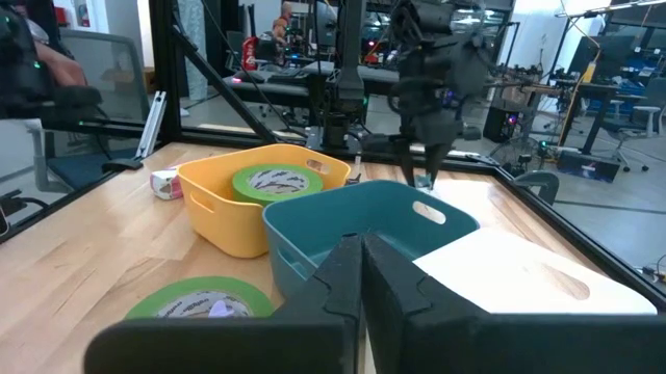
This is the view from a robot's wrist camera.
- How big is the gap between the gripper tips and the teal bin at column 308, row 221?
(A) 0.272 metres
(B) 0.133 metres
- (A) 0.272 metres
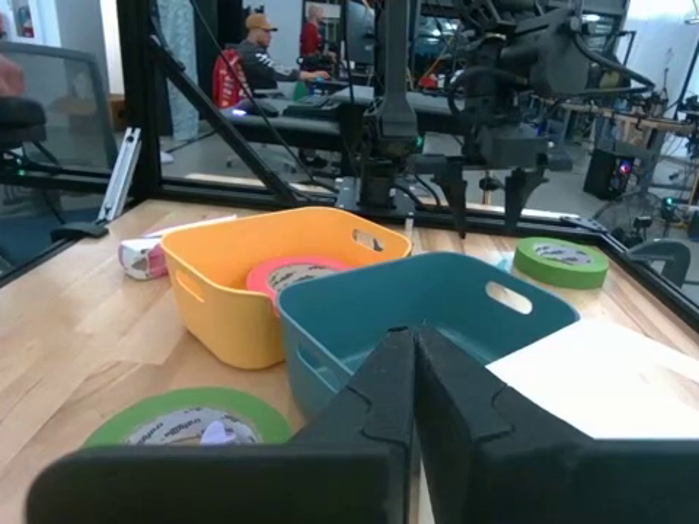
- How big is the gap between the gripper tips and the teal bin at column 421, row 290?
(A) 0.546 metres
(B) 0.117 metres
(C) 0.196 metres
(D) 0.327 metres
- (D) 0.327 metres
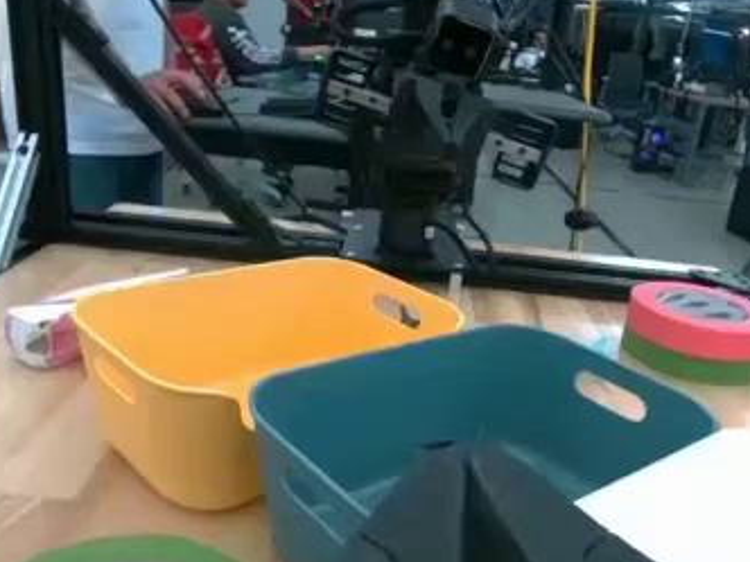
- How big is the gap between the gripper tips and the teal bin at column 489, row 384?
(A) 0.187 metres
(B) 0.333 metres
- (B) 0.333 metres
